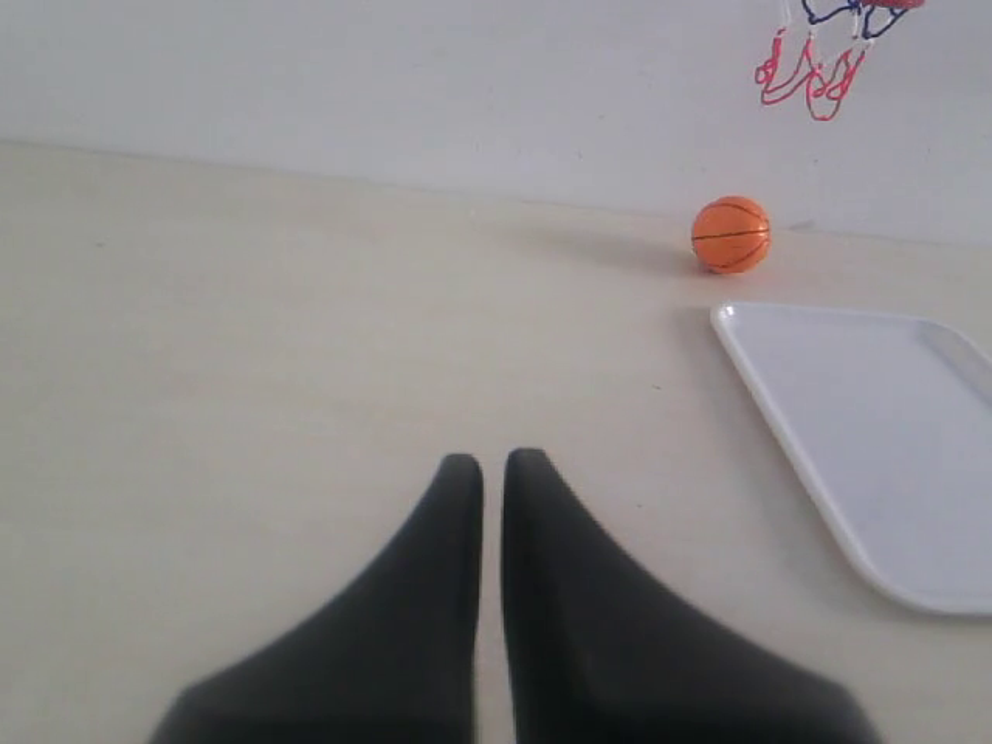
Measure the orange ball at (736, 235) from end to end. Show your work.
Physical size ~ 5.7 cm
Edge pixels: (693, 235), (769, 235)
Size in the image = 769 - 693 = 76 px
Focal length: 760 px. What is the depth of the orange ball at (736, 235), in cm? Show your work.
Depth = focal length * physical size / size in the image = 760 * 5.7 / 76 = 57.0 cm
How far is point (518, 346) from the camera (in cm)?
49.0
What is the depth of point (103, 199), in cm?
59.0
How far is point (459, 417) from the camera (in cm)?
42.3
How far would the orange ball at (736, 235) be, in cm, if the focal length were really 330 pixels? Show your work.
Depth = focal length * physical size / size in the image = 330 * 5.7 / 76 = 24.8 cm
